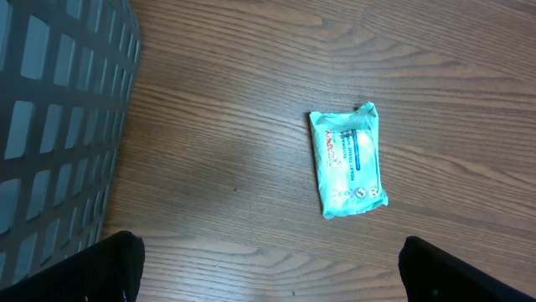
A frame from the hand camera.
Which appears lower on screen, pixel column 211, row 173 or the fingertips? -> In the shot, the fingertips appear lower than pixel column 211, row 173.
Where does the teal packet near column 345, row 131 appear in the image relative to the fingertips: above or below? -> The teal packet near column 345, row 131 appears above the fingertips in the image.
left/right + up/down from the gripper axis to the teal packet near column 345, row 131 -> Move the gripper 8.7 cm to the right and 4.3 cm down.
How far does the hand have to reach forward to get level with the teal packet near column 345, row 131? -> Approximately 21.8 cm.
